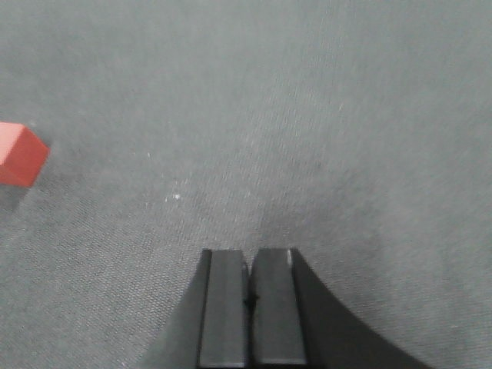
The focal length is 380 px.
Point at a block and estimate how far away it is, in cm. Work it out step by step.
Pixel: (22, 156)
Endpoints: (24, 125), (24, 187)
Size in the image = 187 − 125 = 62 px
Real size ≈ 4.6 cm
Distance from the camera = focal length × real size ÷ size in the image = 380 × 4.6 ÷ 62 = 28.2 cm
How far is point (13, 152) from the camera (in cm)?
27.0
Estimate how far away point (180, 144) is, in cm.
29.5
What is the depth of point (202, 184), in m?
0.275
